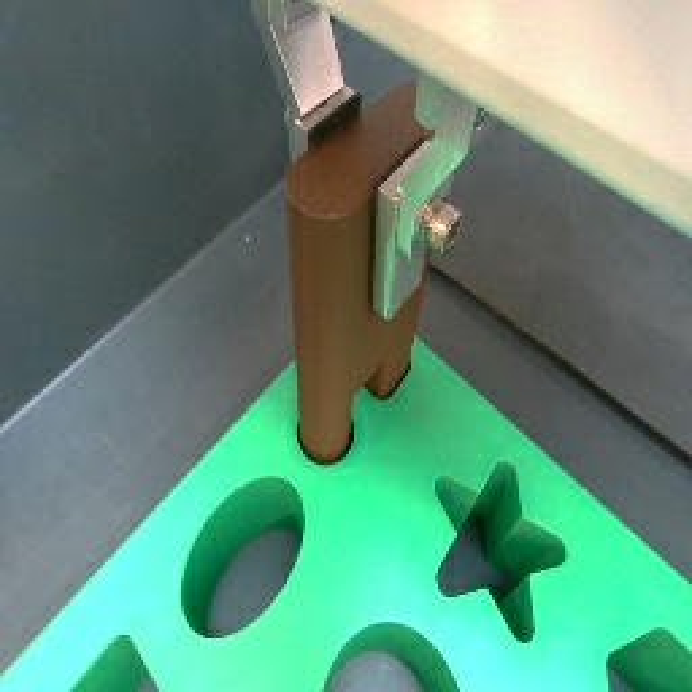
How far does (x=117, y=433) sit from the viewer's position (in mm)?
251

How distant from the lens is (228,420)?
0.258 metres

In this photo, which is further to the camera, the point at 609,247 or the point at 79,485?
the point at 609,247

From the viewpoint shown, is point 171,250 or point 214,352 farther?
point 171,250

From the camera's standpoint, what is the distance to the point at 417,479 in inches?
7.30

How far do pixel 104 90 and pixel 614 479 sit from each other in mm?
346

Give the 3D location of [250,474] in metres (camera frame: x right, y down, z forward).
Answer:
(-0.039, 0.043, 0.186)

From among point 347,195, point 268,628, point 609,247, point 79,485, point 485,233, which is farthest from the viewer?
point 485,233

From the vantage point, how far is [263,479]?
187 mm

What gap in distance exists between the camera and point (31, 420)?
0.253m

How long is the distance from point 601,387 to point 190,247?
294 mm

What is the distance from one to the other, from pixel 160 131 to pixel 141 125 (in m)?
0.013

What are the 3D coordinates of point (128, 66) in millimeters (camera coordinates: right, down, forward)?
(-125, -125, 249)

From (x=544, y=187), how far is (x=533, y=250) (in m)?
0.031

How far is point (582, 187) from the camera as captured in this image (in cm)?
26.6

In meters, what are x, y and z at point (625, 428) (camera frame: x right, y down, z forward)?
(0.182, 0.039, 0.265)

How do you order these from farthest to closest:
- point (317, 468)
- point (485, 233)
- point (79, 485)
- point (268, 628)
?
point (485, 233), point (79, 485), point (317, 468), point (268, 628)

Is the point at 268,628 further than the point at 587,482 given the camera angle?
No

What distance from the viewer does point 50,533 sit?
0.732 ft

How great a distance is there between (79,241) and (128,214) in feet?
0.106

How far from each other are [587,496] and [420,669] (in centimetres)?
9.3

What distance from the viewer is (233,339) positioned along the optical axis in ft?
0.940

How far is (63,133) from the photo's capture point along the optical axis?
23.4cm
